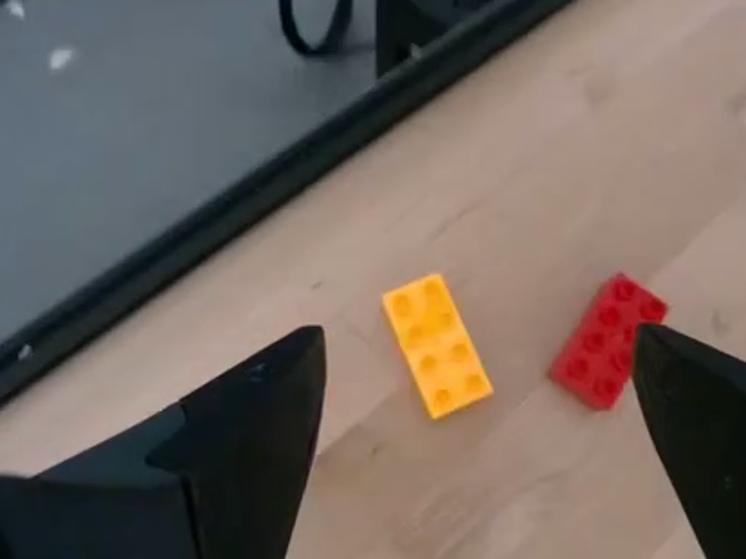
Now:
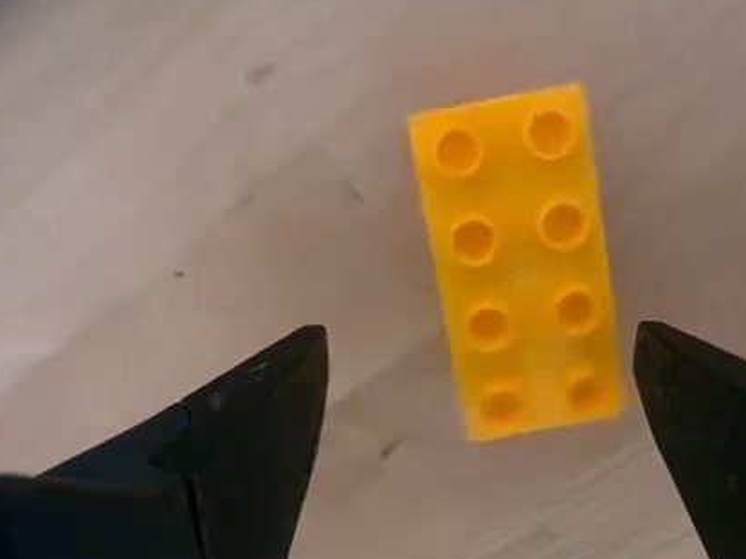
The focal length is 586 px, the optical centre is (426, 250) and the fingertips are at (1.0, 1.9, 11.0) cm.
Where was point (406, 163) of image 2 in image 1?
[380, 312]
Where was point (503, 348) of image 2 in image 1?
[436, 370]
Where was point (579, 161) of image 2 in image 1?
[445, 298]
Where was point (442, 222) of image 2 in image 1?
[401, 325]
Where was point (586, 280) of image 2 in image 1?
[461, 340]
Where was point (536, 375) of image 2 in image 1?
[450, 380]
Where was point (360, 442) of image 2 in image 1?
[358, 449]
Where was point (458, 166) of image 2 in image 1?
[403, 305]
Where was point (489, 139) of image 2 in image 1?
[411, 295]
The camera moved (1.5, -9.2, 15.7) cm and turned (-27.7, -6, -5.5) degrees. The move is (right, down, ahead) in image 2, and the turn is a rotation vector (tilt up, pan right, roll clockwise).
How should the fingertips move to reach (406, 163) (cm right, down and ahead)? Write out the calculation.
Match in image 1: (380, 312)
Lens distortion: small
With the camera's turn undone = (380, 312) rotated by (27.7, 6, 5.5) degrees = (450, 16)
Parallax in y = 16 - 163 = -147 px
Pixels from centre = 16 - 250 = -234 px
Depth = (focal length * move down - pixels from centre * move ahead) / parallax = (586 * (-9.2) - (-234) * 15.7) / (-147) = (-5391.2 - (-3673.8)) / (-147) = -1717.4 / (-147) = 11.7 cm
Right of the camera = (x - centre x) * depth / focal length = (406 - 426) * 11.7 / 586 = -0.4 cm
Down from the camera = (y - centre y) * depth / focal length = (163 - 250) * 11.7 / 586 = -1.7 cm
From the fingertips = (right, down, depth) - fingertips = (-0.4, -1.7, 11.7) - (1.0, 1.9, 11.0) = (-1.4, -3.6, 0.7) cm
Between the fingers? no
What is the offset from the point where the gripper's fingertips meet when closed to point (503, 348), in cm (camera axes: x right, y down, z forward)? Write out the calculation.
Match in image 1: (436, 370)
Lens distortion: small
With the camera's turn undone = (436, 370) rotated by (27.7, 6, 5.5) degrees = (502, 84)
Parallax in y = 84 - 348 = -264 px
Pixels from centre = 84 - 250 = -166 px
Depth = (focal length * move down - pixels from centre * move ahead) / parallax = (586 * (-9.2) - (-166) * 15.7) / (-264) = (-5391.2 - (-2606.2)) / (-264) = -2785 / (-264) = 10.5 cm
Right of the camera = (x - centre x) * depth / focal length = (503 - 426) * 10.5 / 586 = 1.4 cm
Down from the camera = (y - centre y) * depth / focal length = (348 - 250) * 10.5 / 586 = 1.8 cm
From the fingertips = (right, down, depth) - fingertips = (1.4, 1.8, 10.5) - (1.0, 1.9, 11.0) = (0.4, -0.1, -0.5) cm
Between the fingers? yes
